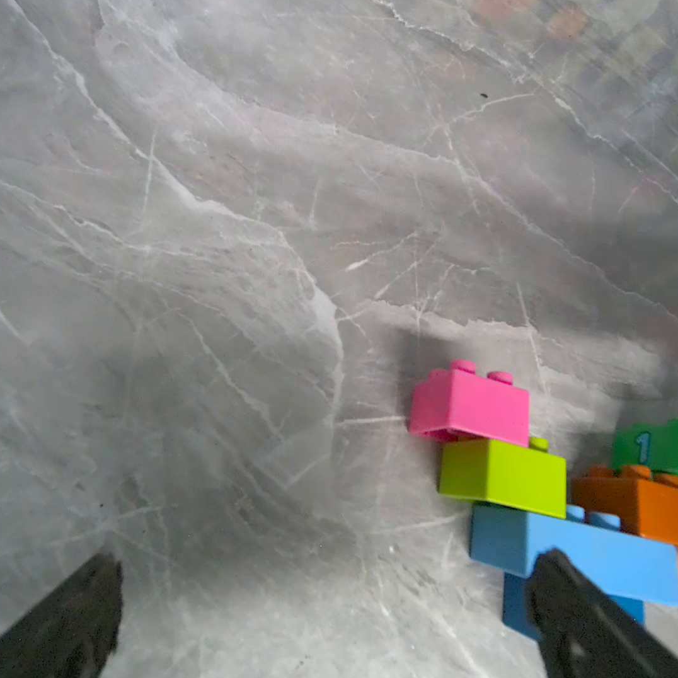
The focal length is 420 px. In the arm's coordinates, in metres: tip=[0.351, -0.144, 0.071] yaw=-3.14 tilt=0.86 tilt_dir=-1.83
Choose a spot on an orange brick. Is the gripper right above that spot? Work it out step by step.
Orange brick: pixel (659, 511)
Going straight down, the gripper lands at: (288, 547)
Error right in the picture ≈ 0.131 m
Error up in the picture ≈ 0.010 m
Picture right, in the arm's axes = (cos(yaw), sin(yaw)) = (cos(-3.14), sin(-3.14)) = (-1.000, -0.002)
Picture up, in the arm's axes = (-sin(yaw), cos(yaw)) = (0.002, -1.000)
Move = error right · picture right + error up · picture up = 0.131 · (-1.000, -0.002) + 0.010 · (0.002, -1.000) = (-0.131, -0.010) m
New position = tip + move = (0.351, -0.144) + (-0.131, -0.010) = (0.220, -0.154) m
Length of the move = √((-0.131)² + (-0.010)²) = 0.131 m
Lined up (within 0.02 m)? 0.131 ≥ 0.02, so no
